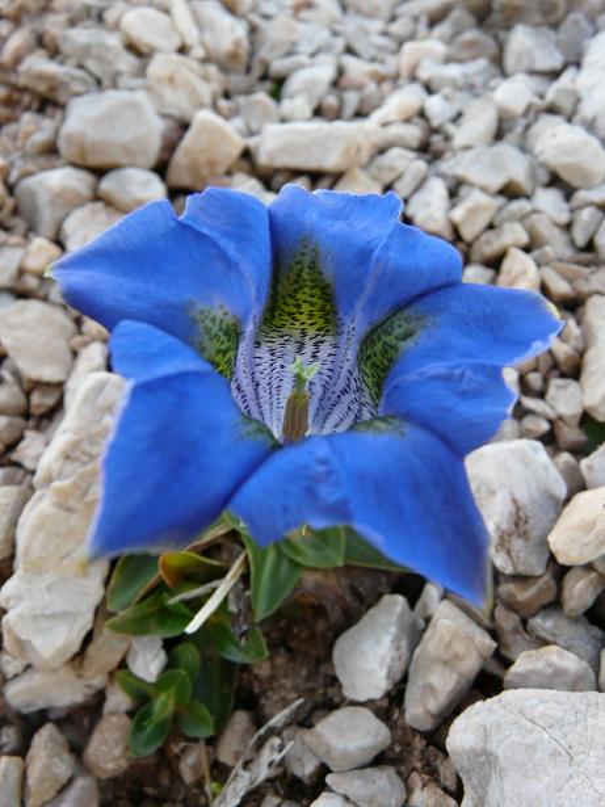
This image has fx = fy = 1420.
Question: Report the depth value at the green leaf located at (269, 578). Measure in centimeters. Tell me briefly.
Answer: 16.4 cm, roughly.

Question: Range to the blue flower located at (299, 374) in centimeters? Tell me briefly.
Answer: Its depth is about 15.9 cm.

Question: When you look at this picture and think about how far things are from the camera, which would you say is nearer, the blue petal located at (377, 500) or the stamen? Tell me briefly.
Answer: Pretty sure it's the blue petal.

Question: how far away is the glossy green leaf located at (152, 617) from the camera in this shot
Measure in centimeters. Tell me briefly.
Answer: Somewhere near 17.4 cm.

Question: Does the point at (176, 71) appear deeper in the image than the white stone located at (517, 501)?
Answer: Yes

Question: Farther one, the point at (230, 450) or the point at (315, 690)? Tell me briefly.
Answer: Probably the point at (315, 690).

Question: Give the 3D distance separating the blue petal located at (377, 500) and the green leaf located at (269, 578). Measure in centimeters. Tell me briefly.
Answer: Roughly 3.5 cm.

